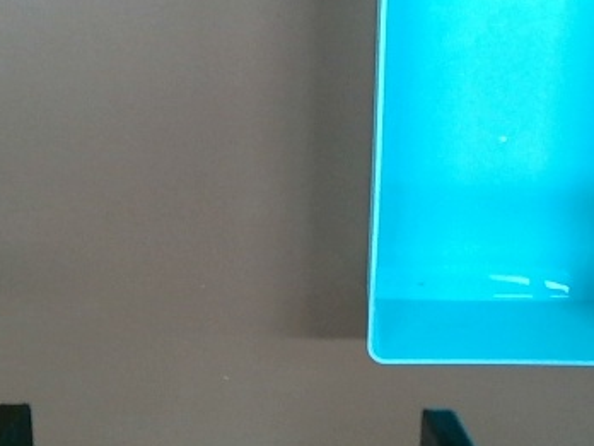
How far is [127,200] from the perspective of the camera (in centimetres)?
59.6

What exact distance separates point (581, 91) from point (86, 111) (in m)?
0.429

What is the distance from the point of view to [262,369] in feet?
2.118

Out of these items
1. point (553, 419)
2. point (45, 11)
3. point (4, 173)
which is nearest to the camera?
point (45, 11)

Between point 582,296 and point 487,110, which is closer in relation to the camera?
point 487,110

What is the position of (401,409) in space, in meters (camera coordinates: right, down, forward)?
(0.102, 0.180, 0.657)

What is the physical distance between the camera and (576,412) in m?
0.658

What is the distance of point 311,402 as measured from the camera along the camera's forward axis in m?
0.656

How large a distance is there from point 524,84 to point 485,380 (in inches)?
11.09

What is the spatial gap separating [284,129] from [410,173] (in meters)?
0.118

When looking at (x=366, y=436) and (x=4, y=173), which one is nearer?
(x=4, y=173)

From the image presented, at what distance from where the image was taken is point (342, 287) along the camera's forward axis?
62.0 centimetres

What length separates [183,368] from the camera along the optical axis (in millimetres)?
645

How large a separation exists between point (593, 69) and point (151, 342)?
468 millimetres

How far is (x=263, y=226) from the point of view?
0.603 meters

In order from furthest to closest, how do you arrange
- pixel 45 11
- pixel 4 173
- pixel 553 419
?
pixel 553 419 → pixel 4 173 → pixel 45 11

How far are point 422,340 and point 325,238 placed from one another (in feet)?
0.414

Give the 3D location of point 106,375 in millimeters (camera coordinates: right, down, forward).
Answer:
(-186, 148, 648)

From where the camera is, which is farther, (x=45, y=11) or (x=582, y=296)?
(x=582, y=296)

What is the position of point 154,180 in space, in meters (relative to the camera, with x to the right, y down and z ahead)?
(-0.129, -0.039, 0.591)

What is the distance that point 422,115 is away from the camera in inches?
22.51

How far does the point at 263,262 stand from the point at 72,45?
0.256 m

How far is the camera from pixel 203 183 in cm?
59.1
